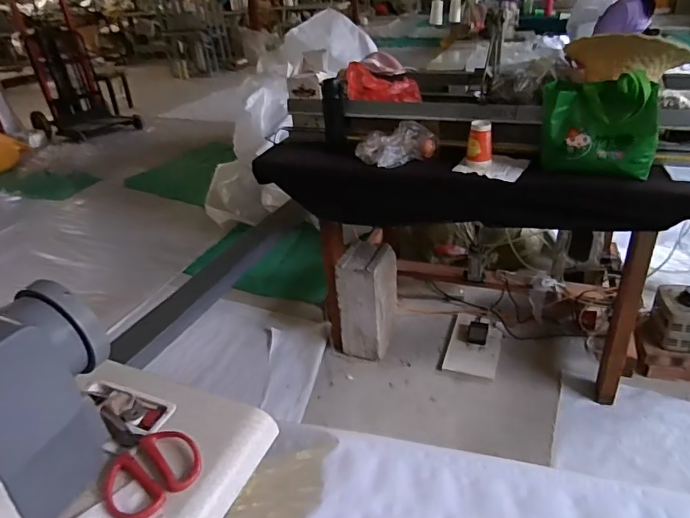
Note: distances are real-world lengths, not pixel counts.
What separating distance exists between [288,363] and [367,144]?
0.90m

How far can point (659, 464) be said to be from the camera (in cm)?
130.1

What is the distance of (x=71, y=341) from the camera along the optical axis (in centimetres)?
51.4

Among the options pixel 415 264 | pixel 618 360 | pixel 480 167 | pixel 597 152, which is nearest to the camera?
pixel 597 152

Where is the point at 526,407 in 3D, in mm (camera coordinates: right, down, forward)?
(600, 487, 1562)

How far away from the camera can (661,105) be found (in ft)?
3.96

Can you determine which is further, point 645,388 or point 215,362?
point 215,362

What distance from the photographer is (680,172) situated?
113.2 centimetres

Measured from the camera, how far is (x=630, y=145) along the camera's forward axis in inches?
42.36

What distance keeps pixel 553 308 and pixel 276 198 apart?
5.375 feet

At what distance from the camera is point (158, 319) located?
4.319 ft

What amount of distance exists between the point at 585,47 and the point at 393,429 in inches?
48.78

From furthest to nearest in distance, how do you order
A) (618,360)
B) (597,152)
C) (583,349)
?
1. (583,349)
2. (618,360)
3. (597,152)

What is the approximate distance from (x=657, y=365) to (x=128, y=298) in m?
2.19

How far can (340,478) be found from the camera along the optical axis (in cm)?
78.7

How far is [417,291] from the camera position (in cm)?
215.0

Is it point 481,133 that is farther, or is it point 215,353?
point 215,353

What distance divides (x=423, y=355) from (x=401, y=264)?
526 mm

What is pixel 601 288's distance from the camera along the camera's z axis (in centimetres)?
169.0

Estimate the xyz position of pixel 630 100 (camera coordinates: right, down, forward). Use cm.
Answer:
(64.2, -35.6, 103.0)

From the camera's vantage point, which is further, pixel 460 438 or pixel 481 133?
pixel 460 438

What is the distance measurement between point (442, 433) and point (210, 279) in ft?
2.88

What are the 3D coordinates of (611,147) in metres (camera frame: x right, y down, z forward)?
(0.636, -0.266, 1.101)
